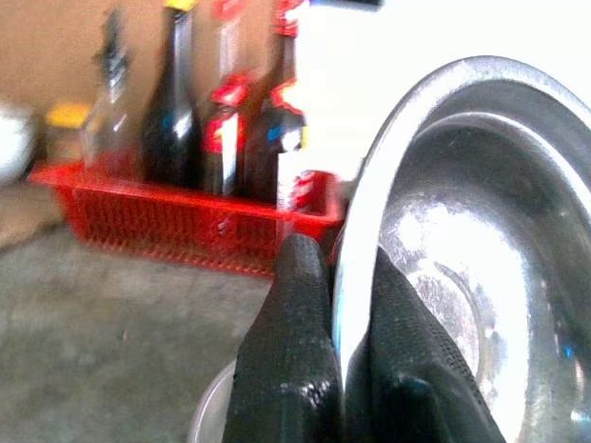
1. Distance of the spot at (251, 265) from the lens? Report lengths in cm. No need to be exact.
Around 40 cm.
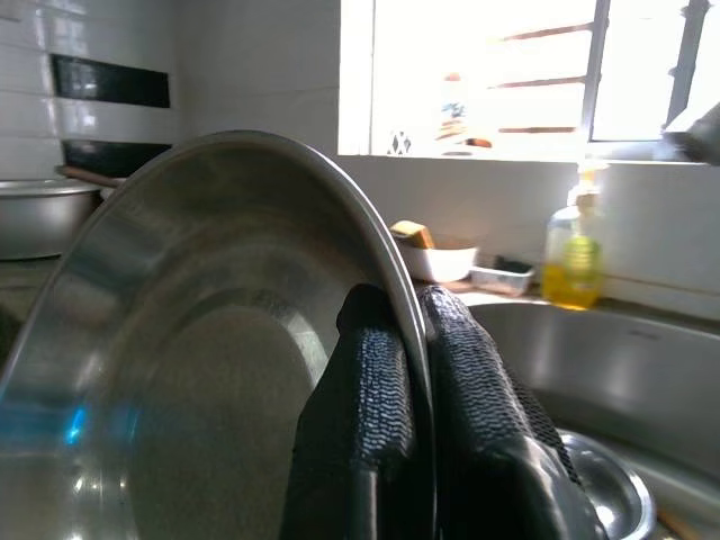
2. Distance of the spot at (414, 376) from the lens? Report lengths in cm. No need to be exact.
Around 7 cm.
